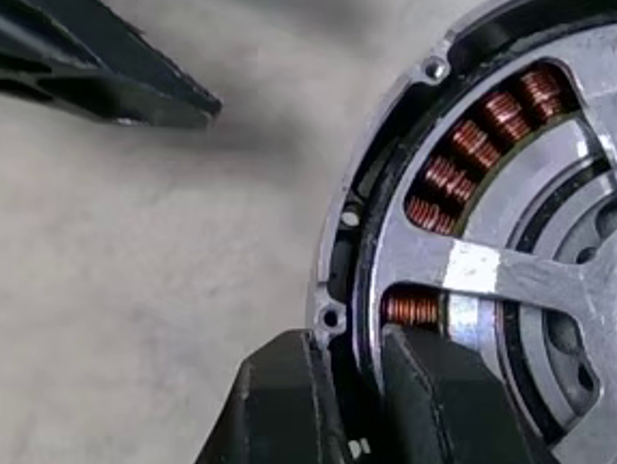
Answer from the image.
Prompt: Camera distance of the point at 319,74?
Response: 15.8 centimetres.

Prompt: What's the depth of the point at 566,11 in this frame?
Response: 11.3 centimetres.

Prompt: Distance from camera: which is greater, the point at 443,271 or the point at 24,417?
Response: The point at 24,417.

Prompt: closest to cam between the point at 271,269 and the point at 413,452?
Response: The point at 413,452.

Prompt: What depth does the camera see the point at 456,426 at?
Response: 7.3 centimetres.

